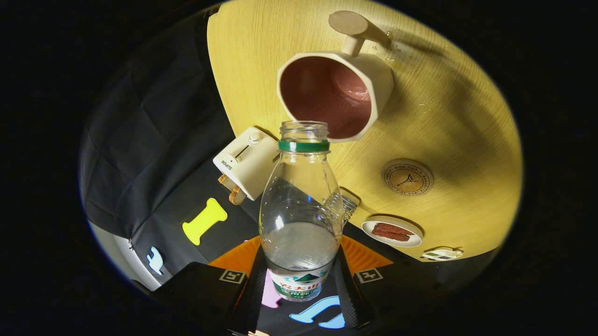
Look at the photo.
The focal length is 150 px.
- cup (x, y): (336, 93)
